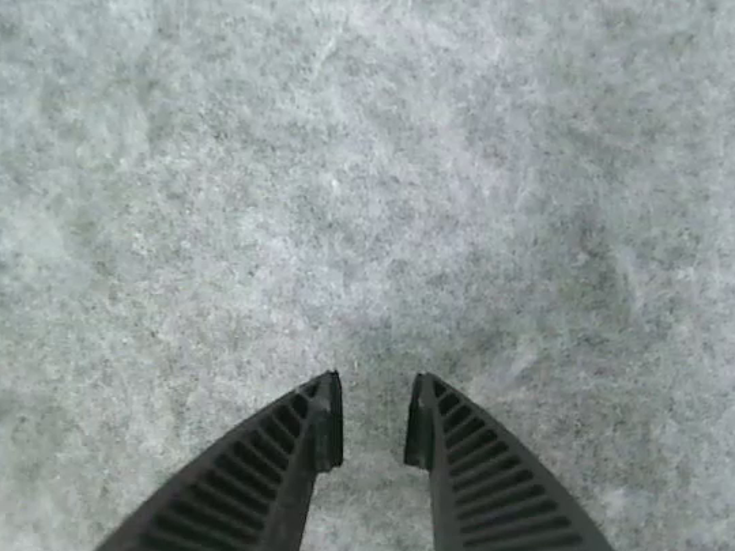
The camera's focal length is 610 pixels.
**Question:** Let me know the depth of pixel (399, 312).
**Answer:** 15.4 centimeters

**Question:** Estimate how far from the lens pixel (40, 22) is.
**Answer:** 15.4 centimeters

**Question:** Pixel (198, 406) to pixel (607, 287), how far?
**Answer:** 10.7 centimeters

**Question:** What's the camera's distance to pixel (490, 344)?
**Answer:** 15.4 centimeters

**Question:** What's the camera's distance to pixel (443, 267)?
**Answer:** 15.6 centimeters

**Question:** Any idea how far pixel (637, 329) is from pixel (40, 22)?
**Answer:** 16.8 centimeters

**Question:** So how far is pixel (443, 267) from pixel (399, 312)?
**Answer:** 1.6 centimeters

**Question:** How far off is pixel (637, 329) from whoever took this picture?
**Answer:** 15.7 centimeters

